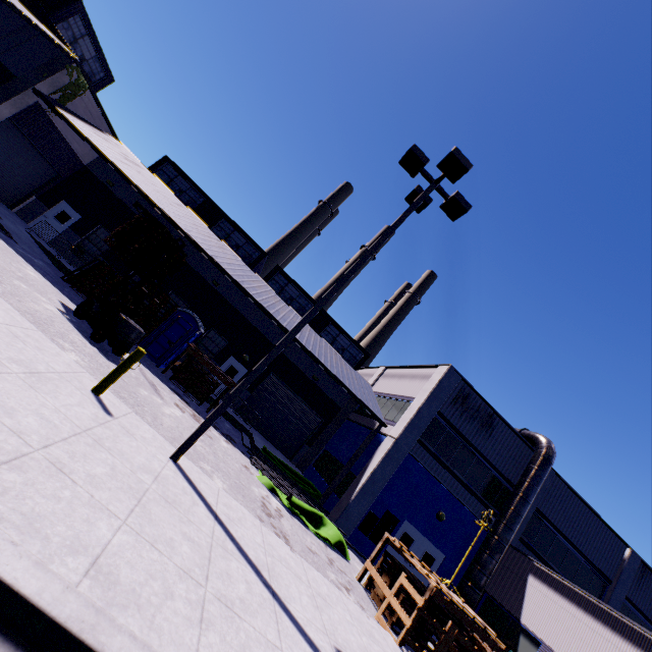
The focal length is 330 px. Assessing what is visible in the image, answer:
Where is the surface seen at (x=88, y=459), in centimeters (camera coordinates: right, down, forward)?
(-321, 181, 439)

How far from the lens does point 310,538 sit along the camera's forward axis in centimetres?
1073

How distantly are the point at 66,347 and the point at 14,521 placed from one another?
6.49 m

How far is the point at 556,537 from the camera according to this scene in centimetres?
1850

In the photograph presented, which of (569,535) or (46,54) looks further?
(569,535)

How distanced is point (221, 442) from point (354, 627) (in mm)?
7623

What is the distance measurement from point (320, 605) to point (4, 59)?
2496 cm

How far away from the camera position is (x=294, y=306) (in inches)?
1057

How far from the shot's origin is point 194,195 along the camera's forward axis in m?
25.8

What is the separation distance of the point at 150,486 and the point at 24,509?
2.29 meters

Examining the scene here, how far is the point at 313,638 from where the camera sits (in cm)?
504

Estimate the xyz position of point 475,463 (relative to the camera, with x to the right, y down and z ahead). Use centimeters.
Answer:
(812, 745, 1773)

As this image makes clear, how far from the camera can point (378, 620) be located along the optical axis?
28.6 ft

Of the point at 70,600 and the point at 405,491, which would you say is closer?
the point at 70,600

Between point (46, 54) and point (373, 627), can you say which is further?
point (46, 54)

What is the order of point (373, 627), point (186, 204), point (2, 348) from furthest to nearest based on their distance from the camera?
point (186, 204) → point (373, 627) → point (2, 348)

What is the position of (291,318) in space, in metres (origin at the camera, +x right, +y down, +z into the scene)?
(-2.15, -0.48, 20.52)

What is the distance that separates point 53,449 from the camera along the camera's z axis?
401cm

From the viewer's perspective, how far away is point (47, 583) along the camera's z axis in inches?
99.6

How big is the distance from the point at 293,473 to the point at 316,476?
5.20m

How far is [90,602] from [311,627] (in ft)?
13.4

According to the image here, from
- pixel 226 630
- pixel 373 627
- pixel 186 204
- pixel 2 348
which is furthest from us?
pixel 186 204

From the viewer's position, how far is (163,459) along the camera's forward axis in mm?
6371
